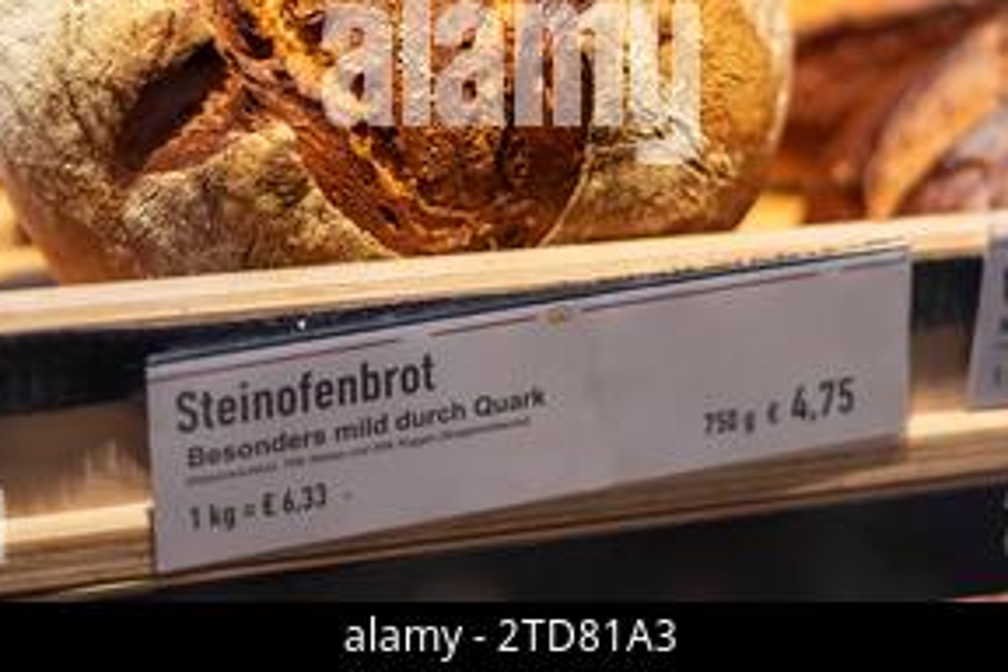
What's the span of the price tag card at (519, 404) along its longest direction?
about 0.188 meters
